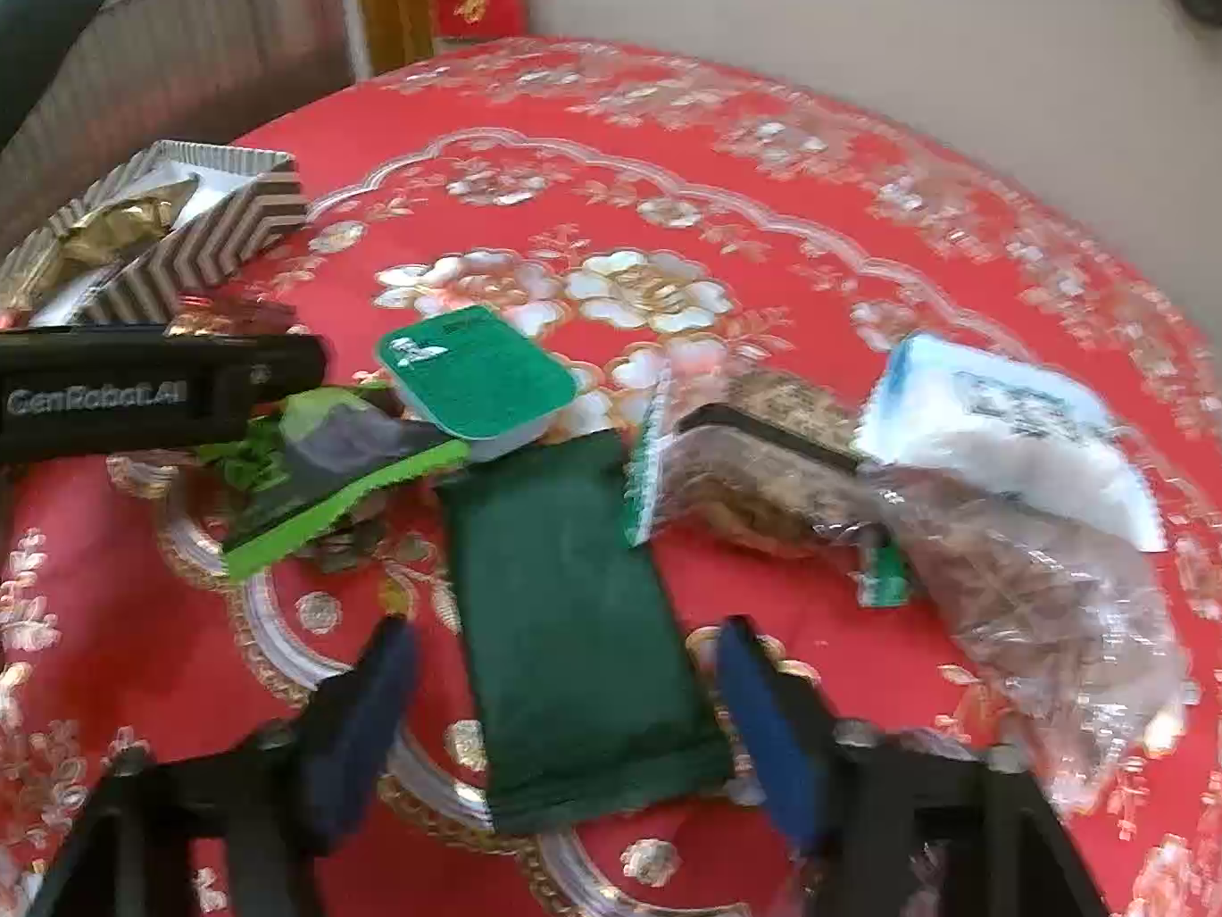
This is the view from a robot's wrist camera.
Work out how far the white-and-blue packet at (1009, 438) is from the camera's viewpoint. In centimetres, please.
I'd say 8.4 centimetres.
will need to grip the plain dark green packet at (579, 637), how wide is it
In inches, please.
Maybe 1.9 inches.
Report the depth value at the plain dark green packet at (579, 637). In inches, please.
Close to 4.6 inches.
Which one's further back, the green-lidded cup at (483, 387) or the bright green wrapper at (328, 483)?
Farther: the green-lidded cup
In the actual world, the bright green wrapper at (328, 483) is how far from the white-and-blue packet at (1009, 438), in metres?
Approximately 0.142 metres.
